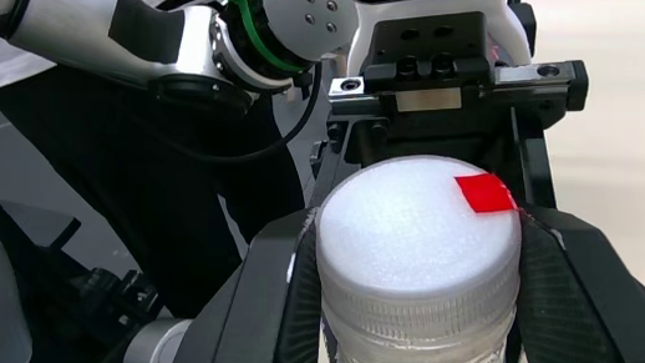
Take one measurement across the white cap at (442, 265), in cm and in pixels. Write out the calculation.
True size ≈ 3.4 cm
Edges: (318, 265), (517, 265)
Apparent size = 517 − 318 = 199 px
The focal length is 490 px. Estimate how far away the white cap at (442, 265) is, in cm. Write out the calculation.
Distance from the camera = focal length × true size ÷ apparent size = 490 × 3.4 ÷ 199 = 8.4 cm
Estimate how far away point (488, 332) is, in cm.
8.2
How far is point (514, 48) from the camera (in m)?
0.152
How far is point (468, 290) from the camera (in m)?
0.076
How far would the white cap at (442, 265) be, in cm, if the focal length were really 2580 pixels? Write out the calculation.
Distance from the camera = focal length × true size ÷ apparent size = 2580 × 3.4 ÷ 199 = 44.1 cm
